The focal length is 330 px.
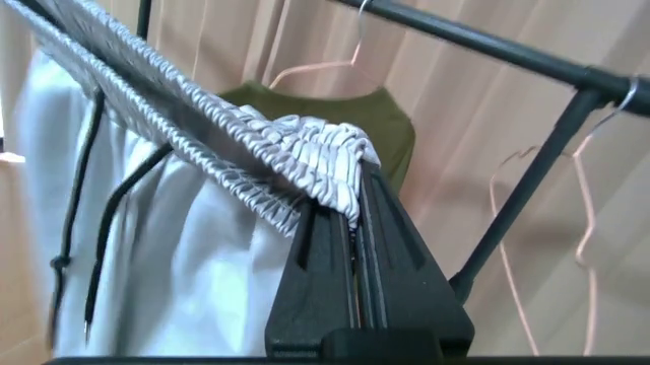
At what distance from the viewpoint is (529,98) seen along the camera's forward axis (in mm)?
576

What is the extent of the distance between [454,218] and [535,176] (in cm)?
34.1

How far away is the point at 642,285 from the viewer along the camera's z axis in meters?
0.605

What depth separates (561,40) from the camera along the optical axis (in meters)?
0.533

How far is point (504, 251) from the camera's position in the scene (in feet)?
2.239

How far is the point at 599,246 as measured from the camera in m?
0.613

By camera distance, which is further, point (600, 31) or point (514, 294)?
point (514, 294)

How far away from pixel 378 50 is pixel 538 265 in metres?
0.545

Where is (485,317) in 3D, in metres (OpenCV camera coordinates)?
(0.375, 0.307, 0.746)

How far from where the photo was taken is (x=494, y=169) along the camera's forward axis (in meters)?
0.635

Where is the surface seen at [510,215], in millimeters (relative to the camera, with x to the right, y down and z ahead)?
(231, 38, 400)

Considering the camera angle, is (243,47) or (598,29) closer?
(598,29)

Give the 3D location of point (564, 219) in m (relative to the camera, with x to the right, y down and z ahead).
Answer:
(0.464, 0.068, 0.622)

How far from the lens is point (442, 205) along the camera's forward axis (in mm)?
701

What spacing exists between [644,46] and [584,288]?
0.446 metres

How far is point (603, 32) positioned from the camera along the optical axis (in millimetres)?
511

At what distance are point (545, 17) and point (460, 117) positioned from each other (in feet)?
0.665

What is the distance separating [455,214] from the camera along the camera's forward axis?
0.696 meters

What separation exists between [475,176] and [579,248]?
0.230 m

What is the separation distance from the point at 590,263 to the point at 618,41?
40.1 cm
